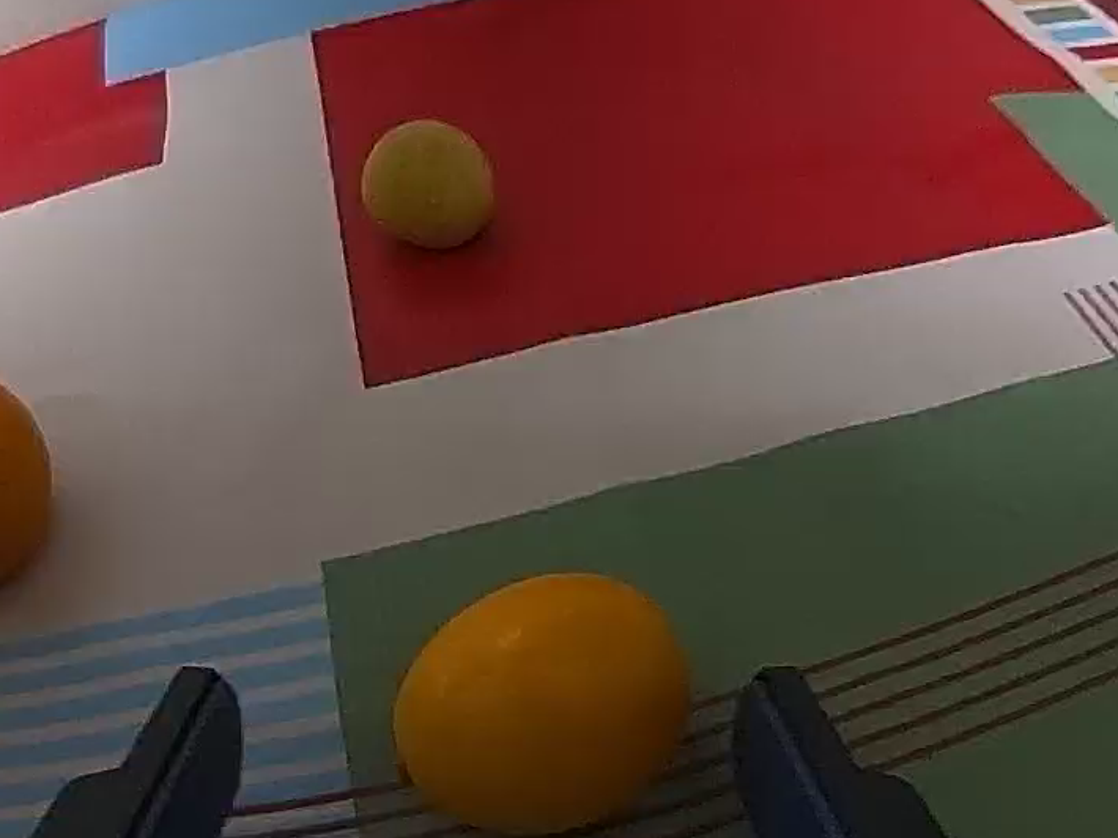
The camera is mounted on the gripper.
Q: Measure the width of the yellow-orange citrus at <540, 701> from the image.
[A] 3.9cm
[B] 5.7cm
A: [A]
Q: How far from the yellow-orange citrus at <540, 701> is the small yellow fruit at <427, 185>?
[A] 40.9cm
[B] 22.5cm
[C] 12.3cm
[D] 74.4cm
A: [C]
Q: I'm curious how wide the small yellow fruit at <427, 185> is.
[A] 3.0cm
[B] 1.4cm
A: [A]
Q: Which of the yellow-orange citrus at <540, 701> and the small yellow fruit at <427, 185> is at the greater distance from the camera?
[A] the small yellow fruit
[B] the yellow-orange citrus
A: [A]
